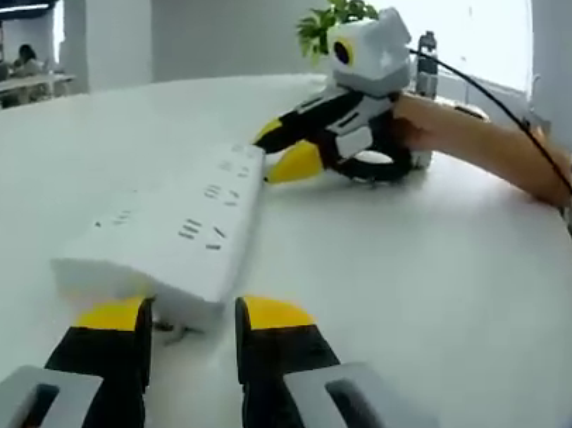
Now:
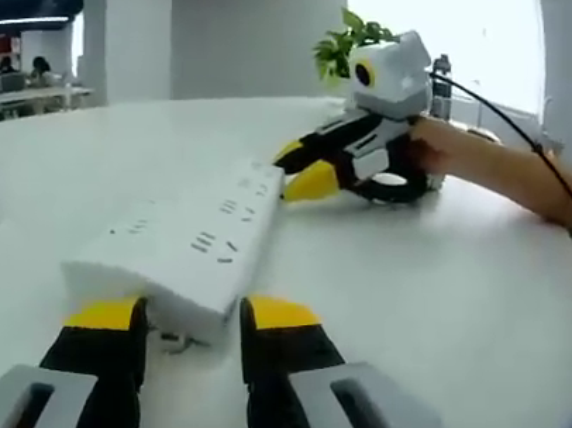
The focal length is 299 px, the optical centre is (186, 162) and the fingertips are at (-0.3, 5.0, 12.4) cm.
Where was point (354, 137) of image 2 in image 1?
[336, 115]
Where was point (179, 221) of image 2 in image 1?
[165, 209]
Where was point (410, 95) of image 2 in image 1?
[389, 72]
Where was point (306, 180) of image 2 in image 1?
[290, 162]
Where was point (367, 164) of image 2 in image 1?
[350, 142]
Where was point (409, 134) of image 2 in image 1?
[391, 111]
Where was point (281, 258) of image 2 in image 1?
[265, 241]
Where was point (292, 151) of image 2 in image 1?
[271, 130]
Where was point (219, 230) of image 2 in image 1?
[204, 216]
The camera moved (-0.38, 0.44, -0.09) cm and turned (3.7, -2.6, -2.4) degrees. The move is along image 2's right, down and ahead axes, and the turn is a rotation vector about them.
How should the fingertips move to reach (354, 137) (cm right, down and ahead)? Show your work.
Match in image 1: (336, 115)
Lens distortion: too large to triangulate
Depth by eye ~ 27.2 cm
Right of the camera ~ 17.3 cm
Down from the camera ~ -2.6 cm
Offset = (right, down, depth) - fingertips = (17.3, -2.6, 27.2) - (-0.3, 5.0, 12.4) = (17.6, -7.6, 14.8) cm
Between the fingers? no
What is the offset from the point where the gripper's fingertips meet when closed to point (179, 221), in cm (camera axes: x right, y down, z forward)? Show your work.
Match in image 1: (165, 209)
Lens distortion: small
Without the rotation = (165, 209) rotated by (-3.7, 2.6, 2.4) degrees = (176, 228)
Parallax in y = 228 - 221 = 7 px, too small to triangulate
Depth by eye ~ 16.3 cm
Right of the camera = (x - centre x) * depth / focal length = (179 - 186) * 16.3 / 299 = -0.4 cm
Down from the camera = (y - centre y) * depth / focal length = (221 - 162) * 16.3 / 299 = 3.2 cm
Offset = (right, down, depth) - fingertips = (-0.4, 3.2, 16.3) - (-0.3, 5.0, 12.4) = (-0.1, -1.8, 3.9) cm
Between the fingers? no
